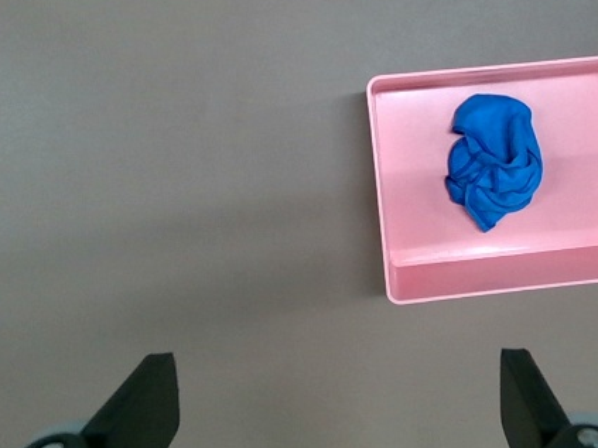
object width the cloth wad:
10.8 cm
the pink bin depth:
66.5 cm
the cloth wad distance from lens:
62.6 cm
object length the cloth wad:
15.9 cm
